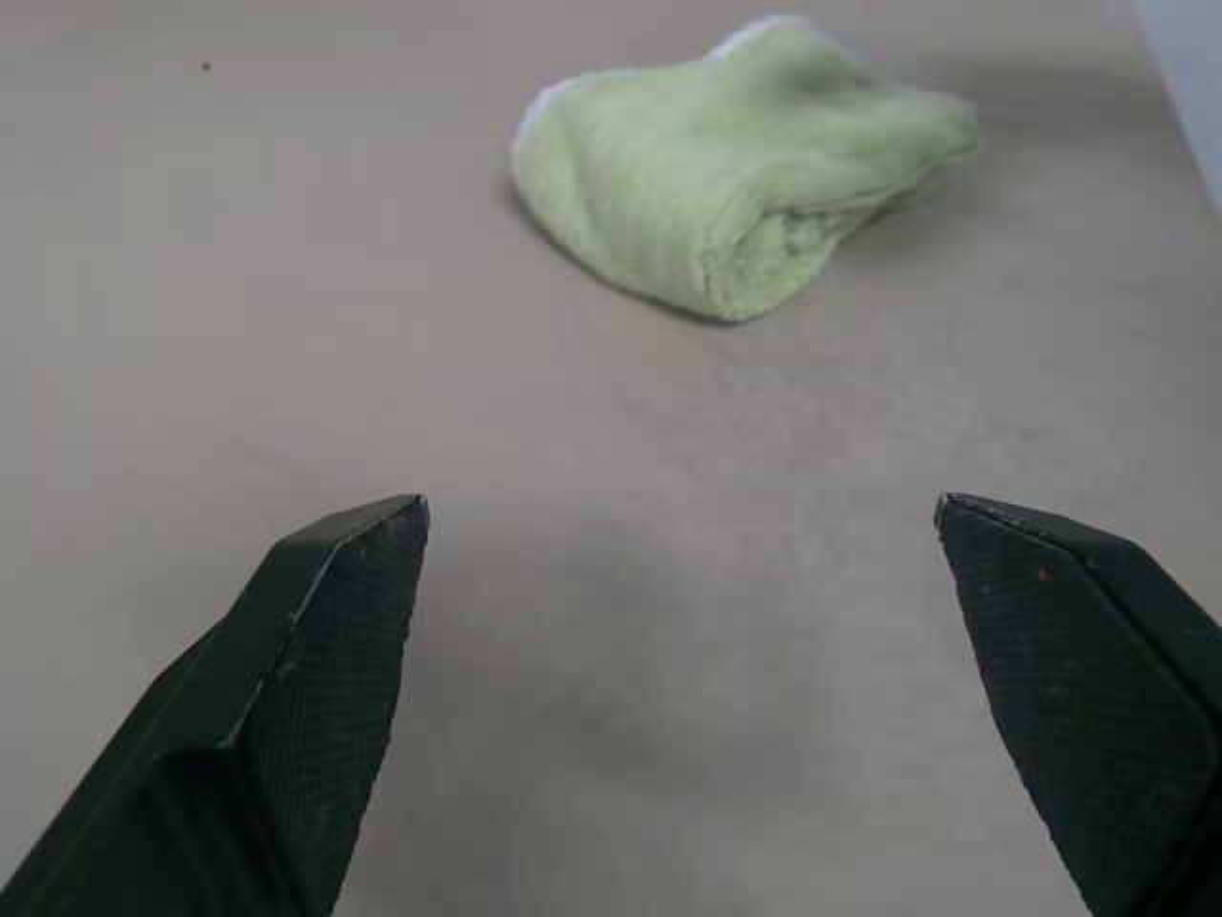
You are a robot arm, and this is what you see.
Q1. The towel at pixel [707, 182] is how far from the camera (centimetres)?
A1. About 22.6 cm

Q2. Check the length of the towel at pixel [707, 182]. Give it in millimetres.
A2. About 158 mm

